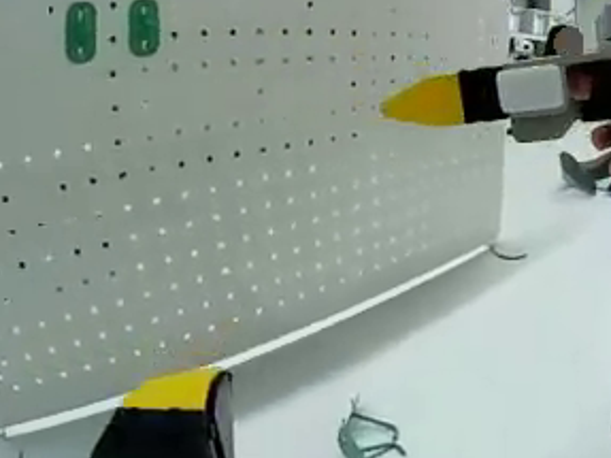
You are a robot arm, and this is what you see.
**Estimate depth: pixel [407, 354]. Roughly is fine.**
~435 millimeters

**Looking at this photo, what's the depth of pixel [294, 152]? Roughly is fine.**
~418 millimeters

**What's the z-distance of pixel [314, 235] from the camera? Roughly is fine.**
~459 millimeters

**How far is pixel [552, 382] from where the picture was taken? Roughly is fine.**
~354 millimeters

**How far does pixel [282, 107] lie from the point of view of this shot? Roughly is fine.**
~397 millimeters

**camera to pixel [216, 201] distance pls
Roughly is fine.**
~391 millimeters

